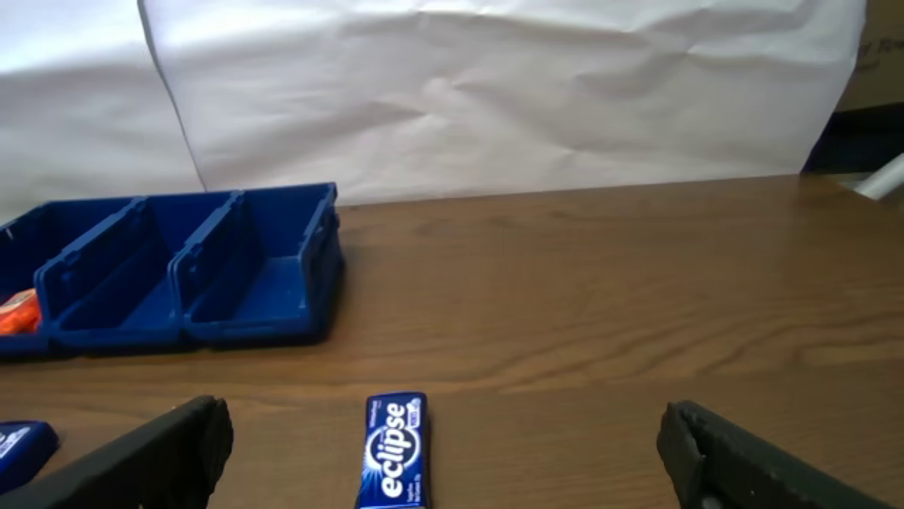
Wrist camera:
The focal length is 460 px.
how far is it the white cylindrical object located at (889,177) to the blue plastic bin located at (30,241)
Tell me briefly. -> About 94.8 cm.
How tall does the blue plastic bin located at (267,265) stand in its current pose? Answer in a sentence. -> It stands 8.2 cm high.
